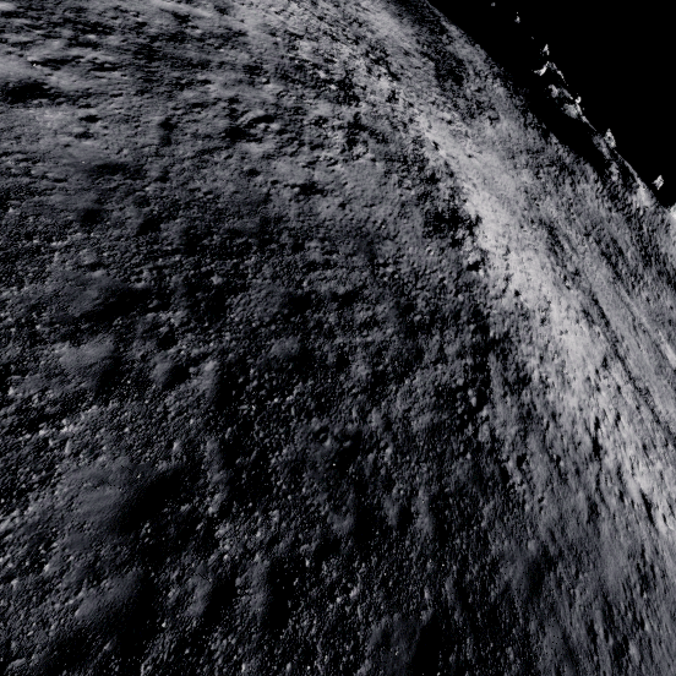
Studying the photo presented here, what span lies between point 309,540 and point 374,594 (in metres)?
1.64

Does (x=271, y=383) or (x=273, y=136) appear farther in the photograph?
(x=273, y=136)

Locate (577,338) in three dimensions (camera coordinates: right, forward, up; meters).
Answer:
(14.51, 23.18, -0.05)

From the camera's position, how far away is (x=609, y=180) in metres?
66.4

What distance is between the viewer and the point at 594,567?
10.9 metres

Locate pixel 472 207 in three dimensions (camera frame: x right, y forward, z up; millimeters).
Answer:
(8543, 24755, 8244)

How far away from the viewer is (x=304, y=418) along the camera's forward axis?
8996 millimetres

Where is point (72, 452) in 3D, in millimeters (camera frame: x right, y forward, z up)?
(-4362, 6585, -1897)

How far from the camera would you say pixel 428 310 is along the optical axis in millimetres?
14092

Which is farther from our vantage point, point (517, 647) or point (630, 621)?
point (630, 621)

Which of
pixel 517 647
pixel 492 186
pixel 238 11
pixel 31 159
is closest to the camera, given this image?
pixel 517 647

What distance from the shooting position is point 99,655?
5355mm

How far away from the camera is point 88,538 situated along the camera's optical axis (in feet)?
19.8

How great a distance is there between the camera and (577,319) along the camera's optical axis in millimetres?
26306

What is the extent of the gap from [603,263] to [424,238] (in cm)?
4021

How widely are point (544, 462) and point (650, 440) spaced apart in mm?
13439

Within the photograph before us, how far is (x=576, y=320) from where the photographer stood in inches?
1017

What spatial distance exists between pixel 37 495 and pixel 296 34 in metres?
25.0

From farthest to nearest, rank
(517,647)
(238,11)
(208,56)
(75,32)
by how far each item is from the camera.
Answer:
(238,11), (208,56), (75,32), (517,647)

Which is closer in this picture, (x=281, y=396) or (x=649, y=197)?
(x=281, y=396)

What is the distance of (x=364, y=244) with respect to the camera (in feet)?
46.7

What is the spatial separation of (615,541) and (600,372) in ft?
41.4

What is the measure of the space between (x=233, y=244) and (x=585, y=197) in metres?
63.3
